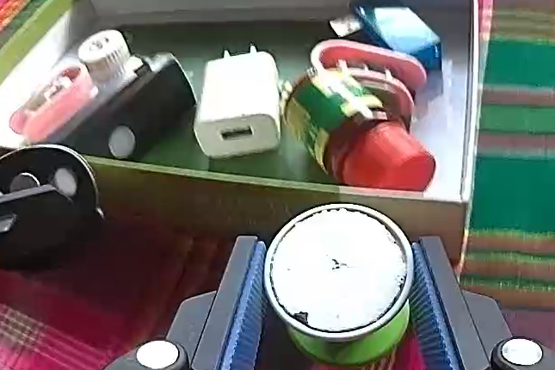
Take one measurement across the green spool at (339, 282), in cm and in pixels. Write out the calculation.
Physical span: about 3.8 cm
Opposite edges: (333, 365), (345, 204)
Apparent span = sqrt((345 - 333)^2 + (365 - 204)^2) = 161 px
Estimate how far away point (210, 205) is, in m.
0.17
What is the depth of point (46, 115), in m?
0.23
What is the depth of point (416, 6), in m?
0.27
